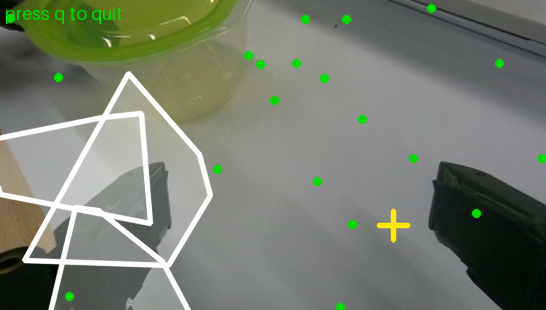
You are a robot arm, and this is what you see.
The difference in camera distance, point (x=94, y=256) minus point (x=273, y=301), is -2.4 in.
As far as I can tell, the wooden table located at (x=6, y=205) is 6.4 in from the camera.
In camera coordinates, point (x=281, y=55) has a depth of 7.5 in.
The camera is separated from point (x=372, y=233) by 5.0 in.
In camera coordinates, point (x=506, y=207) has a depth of 2.6 in.
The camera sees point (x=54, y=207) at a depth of 6.2 in.
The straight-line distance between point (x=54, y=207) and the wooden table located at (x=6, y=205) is 1.2 in.
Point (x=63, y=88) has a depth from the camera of 8.0 in.
